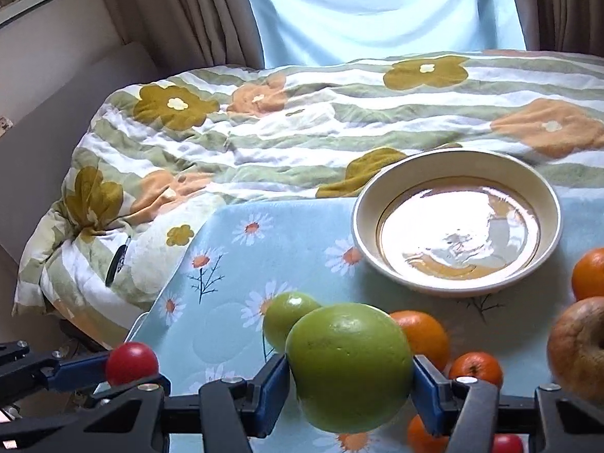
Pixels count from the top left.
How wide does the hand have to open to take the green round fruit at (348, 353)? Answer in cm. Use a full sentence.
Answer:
A gripper closing on the green round fruit at (348, 353) needs an opening of about 4.0 cm.
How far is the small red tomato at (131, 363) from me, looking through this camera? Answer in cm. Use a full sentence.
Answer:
The camera is separated from the small red tomato at (131, 363) by 17.5 cm.
